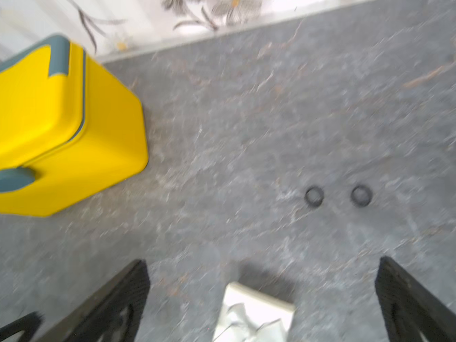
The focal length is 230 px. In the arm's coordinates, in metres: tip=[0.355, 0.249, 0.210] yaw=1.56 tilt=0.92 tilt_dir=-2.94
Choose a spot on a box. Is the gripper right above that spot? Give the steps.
Box: at (255, 317)
Where the gripper would land: (304, 263)
Error right in the picture: about -0.050 m
Error up in the picture: about -0.045 m
Picture right, in the arm's axes = (cos(yaw), sin(yaw)) = (cos(1.56), sin(1.56)) = (0.011, 1.000)
Picture up, in the arm's axes = (-sin(yaw), cos(yaw)) = (-1.000, 0.011)
Move = error right * picture right + error up * picture up = -0.050 * (0.011, 1.000) + (-0.045) * (-1.000, 0.011) = (0.044, -0.050) m
Goal = tip + move = (0.355, 0.249) + (0.044, -0.050) = (0.399, 0.199) m
Length of the move = sqrt(0.044^2 + (-0.050)^2) = 0.067 m
Lined up (within 0.02 m)? 0.067 >= 0.02, so no
